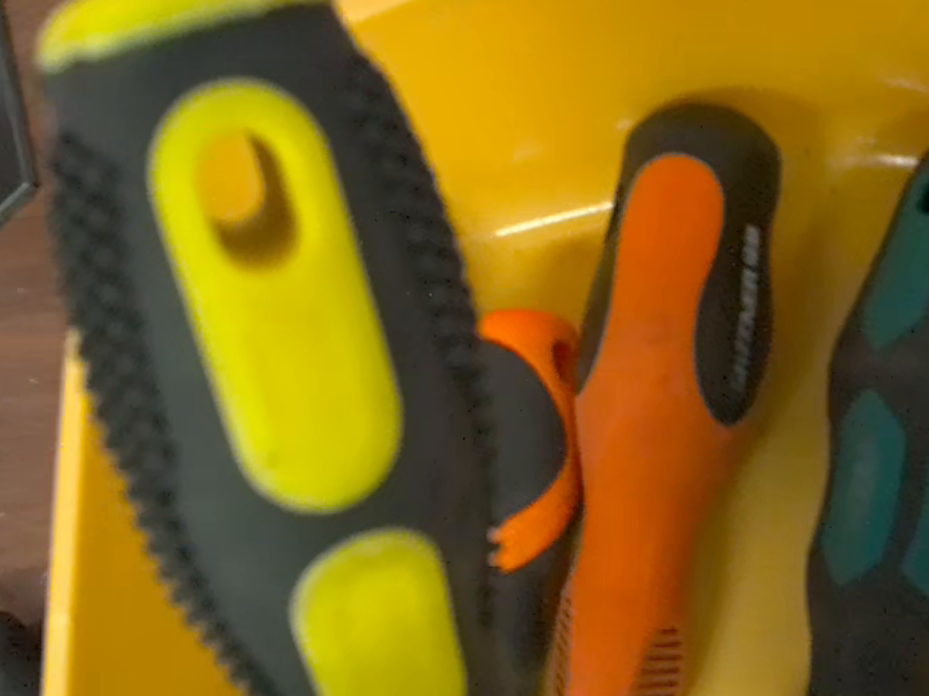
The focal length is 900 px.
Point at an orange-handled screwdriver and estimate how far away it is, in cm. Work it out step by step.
Location: (674, 332)
Endpoints: (578, 443), (728, 479)
Span in the image = √((728 - 578)² + (479 - 443)²) = 154 px
Real span ≈ 2.4 cm
Depth = focal length × real span / span in the image = 900 × 2.4 / 154 = 14.0 cm
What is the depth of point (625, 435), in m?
0.139
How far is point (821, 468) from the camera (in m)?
0.149
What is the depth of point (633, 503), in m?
0.139
